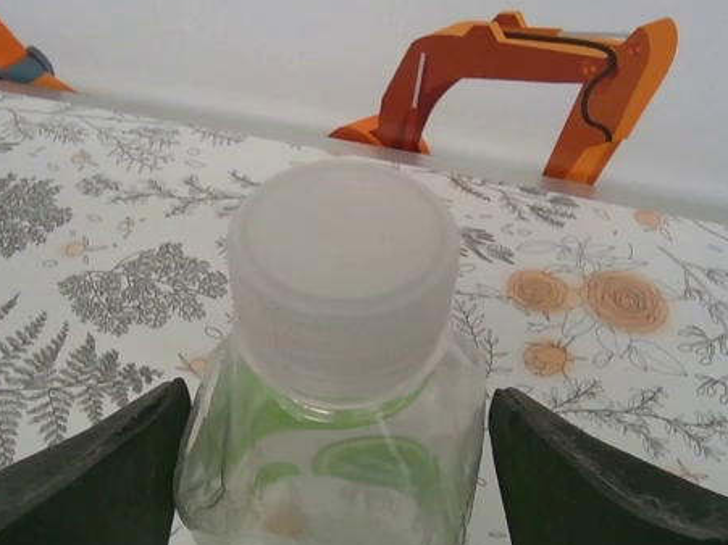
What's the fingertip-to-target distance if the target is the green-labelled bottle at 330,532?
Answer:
About 4.1 centimetres.
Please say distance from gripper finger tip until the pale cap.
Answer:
About 6.9 centimetres.
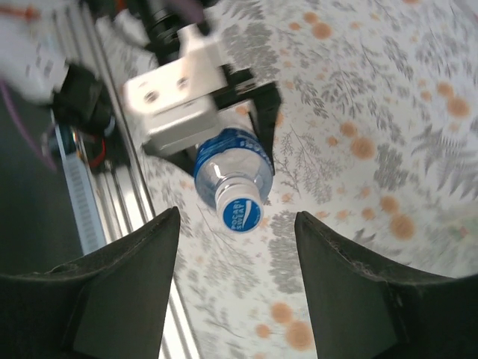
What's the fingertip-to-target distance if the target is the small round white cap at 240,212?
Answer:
About 3.8 centimetres.
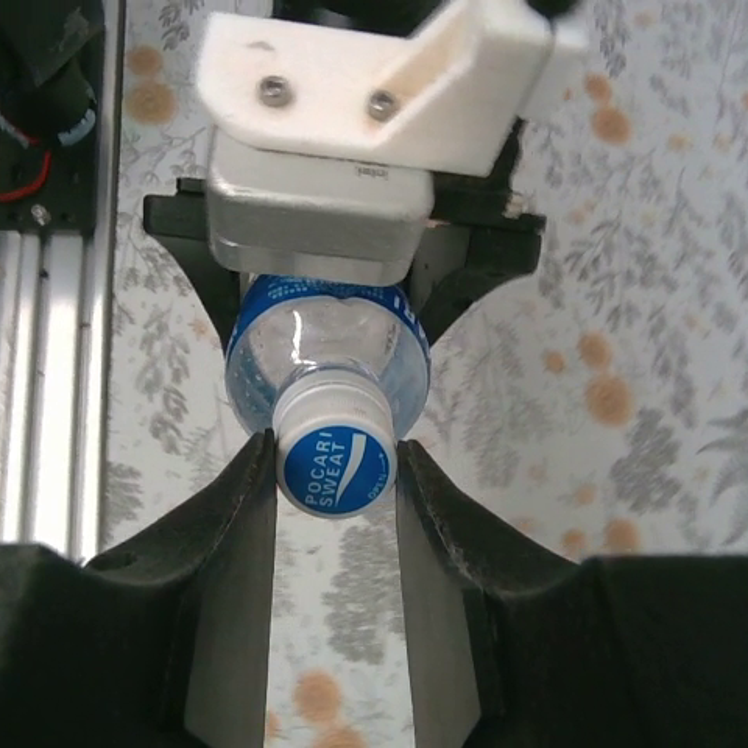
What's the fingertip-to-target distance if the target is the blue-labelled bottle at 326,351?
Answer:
About 3.2 centimetres.
